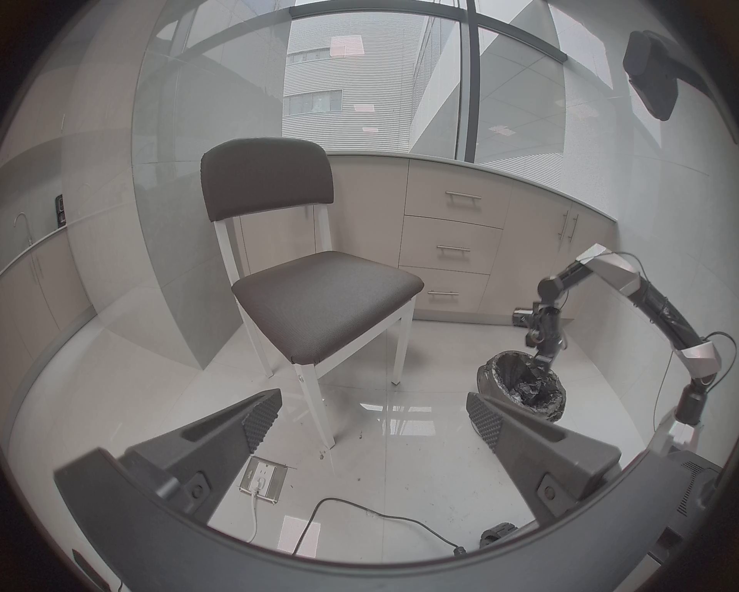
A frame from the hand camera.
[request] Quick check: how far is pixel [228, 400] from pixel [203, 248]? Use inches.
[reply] 23.7
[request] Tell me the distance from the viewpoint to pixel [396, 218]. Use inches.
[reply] 30.8
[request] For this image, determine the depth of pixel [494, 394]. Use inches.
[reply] 17.9
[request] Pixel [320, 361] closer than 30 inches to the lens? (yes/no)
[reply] Yes
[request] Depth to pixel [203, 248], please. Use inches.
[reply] 25.7
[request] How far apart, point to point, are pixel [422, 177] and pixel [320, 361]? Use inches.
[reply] 29.0
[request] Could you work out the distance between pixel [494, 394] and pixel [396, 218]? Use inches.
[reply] 27.8
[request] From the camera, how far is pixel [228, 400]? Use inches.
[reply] 23.4
